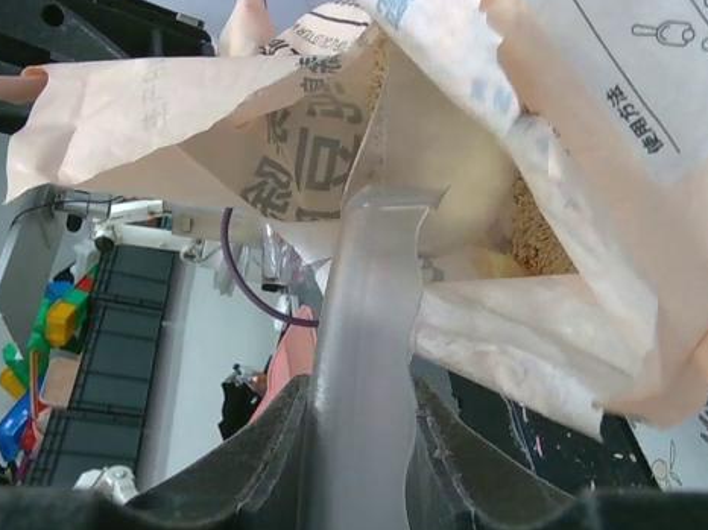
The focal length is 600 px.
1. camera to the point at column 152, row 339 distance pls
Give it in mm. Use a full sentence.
From where the picture was taken, the point at column 152, row 339 is about 2682 mm away.
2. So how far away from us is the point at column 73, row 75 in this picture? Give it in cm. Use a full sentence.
The depth of the point at column 73, row 75 is 18.9 cm.
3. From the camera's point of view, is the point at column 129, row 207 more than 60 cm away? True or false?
True
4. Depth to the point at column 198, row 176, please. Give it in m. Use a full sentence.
The point at column 198, row 176 has a depth from the camera of 0.163 m.
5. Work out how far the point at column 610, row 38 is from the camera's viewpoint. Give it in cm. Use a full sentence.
The camera is separated from the point at column 610, row 38 by 13.1 cm.
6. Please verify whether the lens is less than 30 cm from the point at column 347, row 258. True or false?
True
